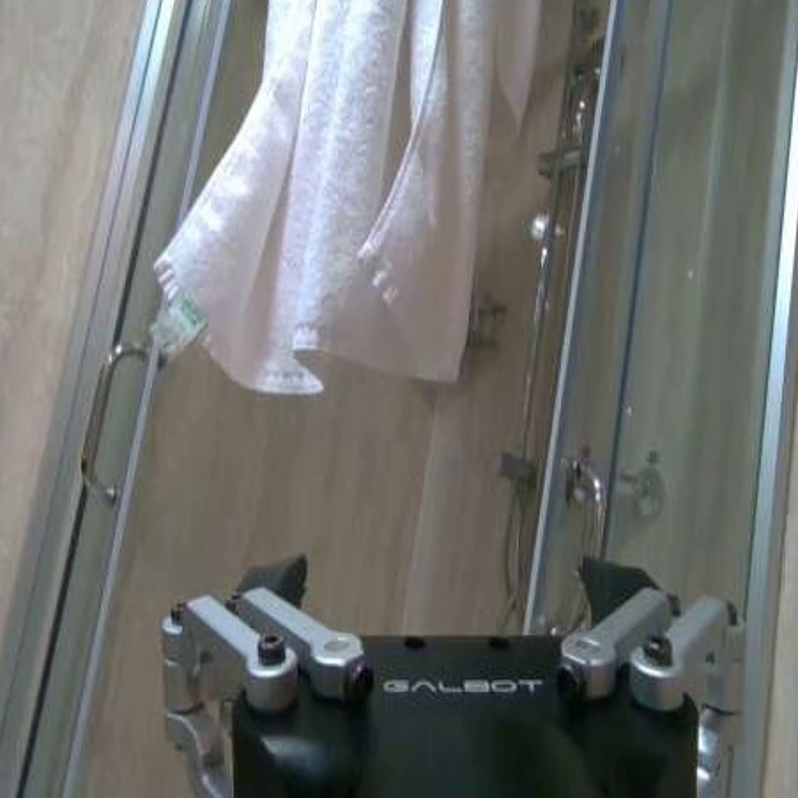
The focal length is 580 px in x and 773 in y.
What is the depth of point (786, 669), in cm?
77.2
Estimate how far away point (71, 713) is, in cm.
68.5
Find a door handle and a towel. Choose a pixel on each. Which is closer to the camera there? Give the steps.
Door handle: pixel (122, 351), depth ≈ 74.4 cm
Towel: pixel (324, 245), depth ≈ 50.7 cm
Depths: 50.7 < 74.4
Closer to the camera: towel
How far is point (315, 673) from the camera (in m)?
0.128
